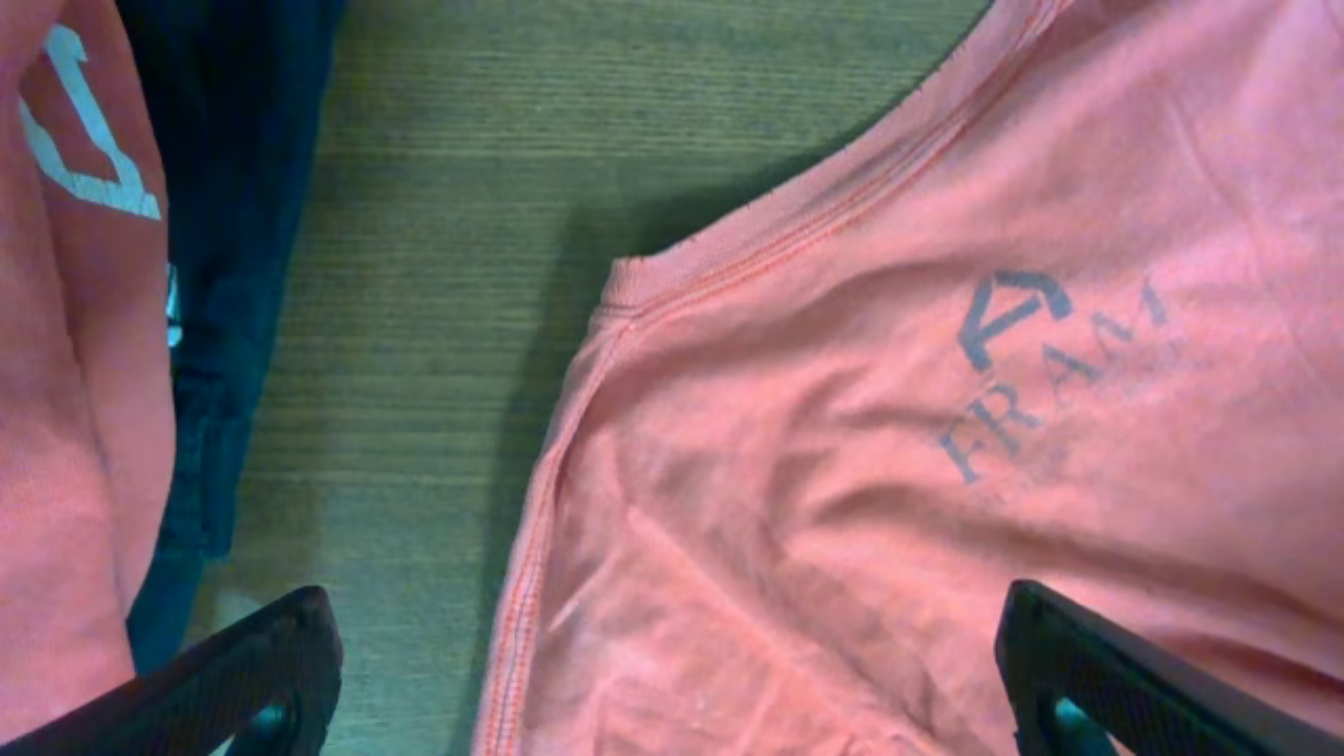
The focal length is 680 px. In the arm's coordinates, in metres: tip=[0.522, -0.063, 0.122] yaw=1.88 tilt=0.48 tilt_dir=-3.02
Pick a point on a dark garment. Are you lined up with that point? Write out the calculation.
Dark garment: pixel (232, 53)
Spot straight below the gripper: (632, 489)
Offset right in the image: about -0.104 m
Offset up in the image: about 0.117 m
Image right, in the arm's axes = (cos(yaw), sin(yaw)) = (cos(1.88), sin(1.88)) = (-0.304, 0.953)
Image up, in the arm's axes = (-sin(yaw), cos(yaw)) = (-0.953, -0.304)
Move = offset right * image right + offset up * image up = -0.104 * (-0.304, 0.953) + 0.117 * (-0.953, -0.304) = (-0.080, -0.135) m
New position = tip + move = (0.522, -0.063) + (-0.080, -0.135) = (0.442, -0.198) m
Distance to move = sqrt((-0.080)^2 + (-0.135)^2) = 0.157 m
Lined up (within 0.02 m)? 0.157 >= 0.02, so no
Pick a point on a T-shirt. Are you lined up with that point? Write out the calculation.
T-shirt: pixel (969, 376)
Spot straight below the gripper: (632, 489)
Offset right in the image: about 0.114 m
Offset up in the image: about 0.037 m
Image right, in the arm's axes = (cos(yaw), sin(yaw)) = (cos(1.88), sin(1.88)) = (-0.304, 0.953)
Image up, in the arm's axes = (-sin(yaw), cos(yaw)) = (-0.953, -0.304)
Move = offset right * image right + offset up * image up = 0.114 * (-0.304, 0.953) + 0.037 * (-0.953, -0.304) = (-0.070, 0.097) m
New position = tip + move = (0.522, -0.063) + (-0.070, 0.097) = (0.452, 0.034) m
Distance to move = sqrt((-0.070)^2 + 0.097^2) = 0.120 m
Lined up (within 0.02 m)? 0.120 >= 0.02, so no
